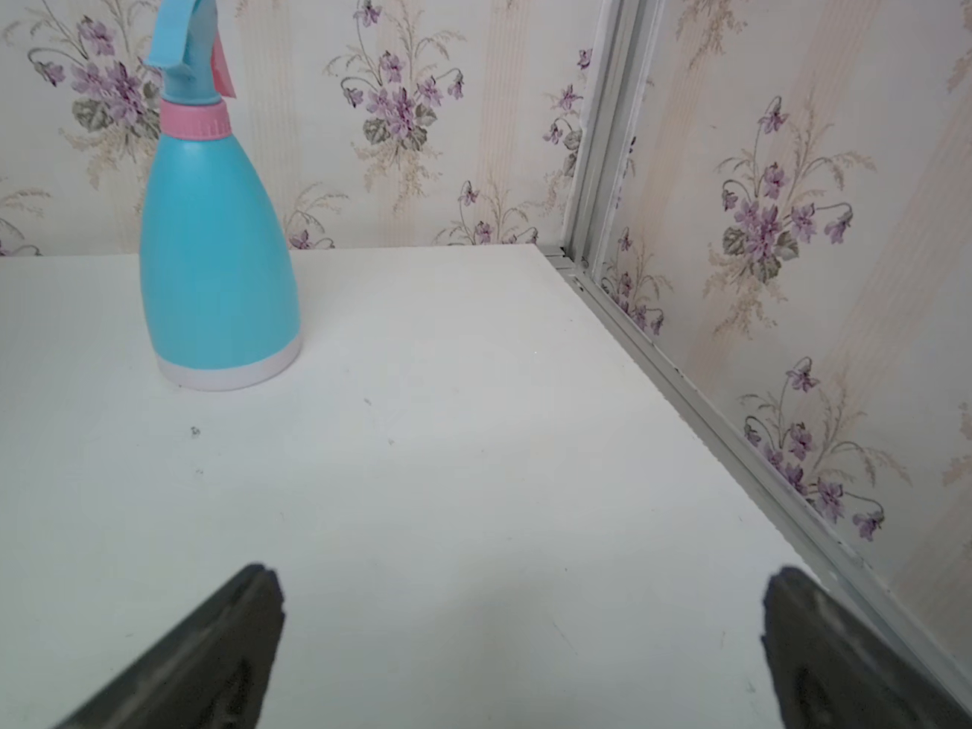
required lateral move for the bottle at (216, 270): left
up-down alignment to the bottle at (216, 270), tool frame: down: 2.1 cm
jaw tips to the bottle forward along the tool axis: 19.7 cm
